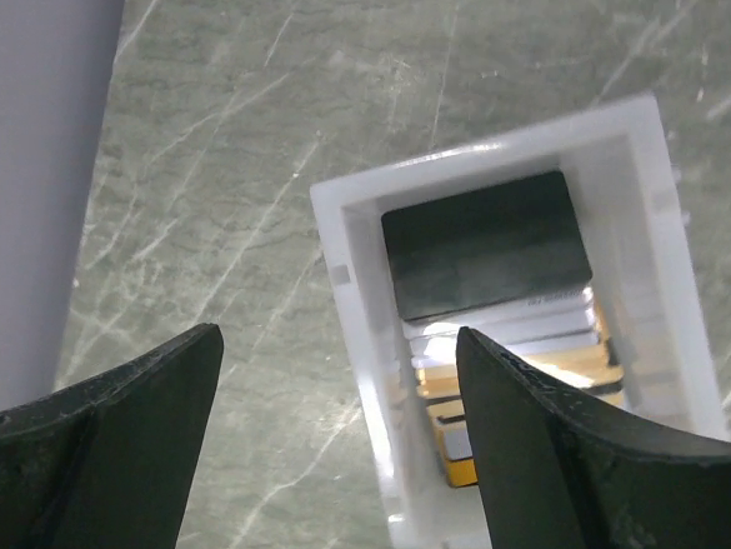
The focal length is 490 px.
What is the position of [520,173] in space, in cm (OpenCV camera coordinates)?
(7.0, -4.6, 22.3)

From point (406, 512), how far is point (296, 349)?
112mm

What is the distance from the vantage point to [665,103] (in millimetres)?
228

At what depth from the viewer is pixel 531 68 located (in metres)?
0.238

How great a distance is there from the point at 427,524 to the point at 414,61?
0.217 meters

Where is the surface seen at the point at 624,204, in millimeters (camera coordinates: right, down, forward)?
(96, -26, 182)

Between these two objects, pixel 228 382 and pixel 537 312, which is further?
pixel 228 382

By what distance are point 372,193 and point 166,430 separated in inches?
4.20

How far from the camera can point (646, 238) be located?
6.47 inches

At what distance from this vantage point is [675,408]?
0.566 ft

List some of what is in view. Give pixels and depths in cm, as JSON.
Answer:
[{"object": "credit cards", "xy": [485, 244], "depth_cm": 22.8}, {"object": "small white tray", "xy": [359, 350], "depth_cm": 18.4}]

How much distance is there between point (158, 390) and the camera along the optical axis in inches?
4.00

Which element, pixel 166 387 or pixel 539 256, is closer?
pixel 166 387

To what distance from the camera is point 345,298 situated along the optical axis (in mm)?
182

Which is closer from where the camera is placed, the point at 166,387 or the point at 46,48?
the point at 166,387

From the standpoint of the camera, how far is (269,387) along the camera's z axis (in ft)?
0.904

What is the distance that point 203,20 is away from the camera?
0.882ft

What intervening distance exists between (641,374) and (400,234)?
119 millimetres
